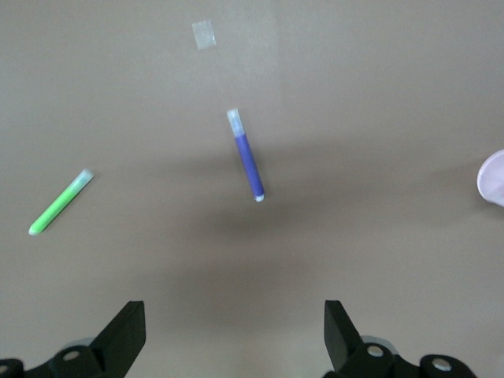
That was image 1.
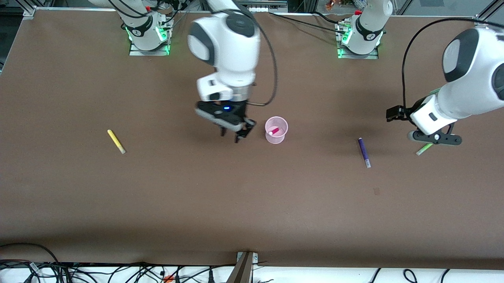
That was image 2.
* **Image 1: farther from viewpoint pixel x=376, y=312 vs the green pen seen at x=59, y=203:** Pixel x=376, y=312.
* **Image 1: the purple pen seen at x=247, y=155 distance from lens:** 42.0 cm.
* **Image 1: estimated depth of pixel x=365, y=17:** 38.3 cm.
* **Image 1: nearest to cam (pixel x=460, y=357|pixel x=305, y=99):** Pixel x=305, y=99.
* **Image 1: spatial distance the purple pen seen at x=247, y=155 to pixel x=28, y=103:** 30.4 cm.
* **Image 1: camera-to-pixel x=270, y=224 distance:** 46.4 cm.
